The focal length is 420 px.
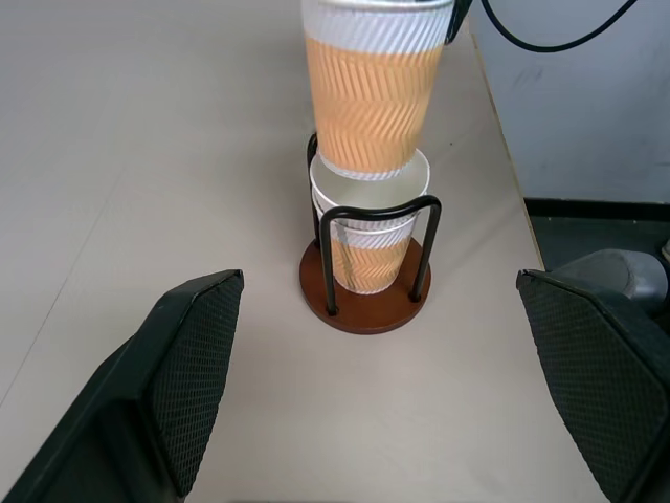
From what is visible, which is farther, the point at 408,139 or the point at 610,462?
the point at 408,139

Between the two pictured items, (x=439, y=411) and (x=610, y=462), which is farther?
(x=439, y=411)

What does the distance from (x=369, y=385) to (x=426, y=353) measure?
0.154 feet

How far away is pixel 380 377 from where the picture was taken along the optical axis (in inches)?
10.89

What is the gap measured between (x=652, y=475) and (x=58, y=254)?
1.324ft

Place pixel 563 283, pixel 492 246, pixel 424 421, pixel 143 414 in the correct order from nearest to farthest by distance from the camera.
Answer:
1. pixel 143 414
2. pixel 563 283
3. pixel 424 421
4. pixel 492 246

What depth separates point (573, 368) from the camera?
80 millimetres

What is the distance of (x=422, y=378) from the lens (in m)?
0.276

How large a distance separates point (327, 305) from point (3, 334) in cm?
24.6

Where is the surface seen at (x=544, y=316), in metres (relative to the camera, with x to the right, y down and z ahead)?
(0.047, 0.015, 0.092)

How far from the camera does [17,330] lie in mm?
305

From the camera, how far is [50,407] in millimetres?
270

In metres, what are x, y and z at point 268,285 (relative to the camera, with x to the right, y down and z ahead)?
(-0.052, 0.026, 0.320)

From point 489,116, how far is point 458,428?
1.040ft

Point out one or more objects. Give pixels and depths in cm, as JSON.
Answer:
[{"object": "paper cup", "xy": [369, 235], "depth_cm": 23.9}]

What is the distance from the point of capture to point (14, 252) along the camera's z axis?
349 mm

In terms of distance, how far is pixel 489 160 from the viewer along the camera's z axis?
391 millimetres

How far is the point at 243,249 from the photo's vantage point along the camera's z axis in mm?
340
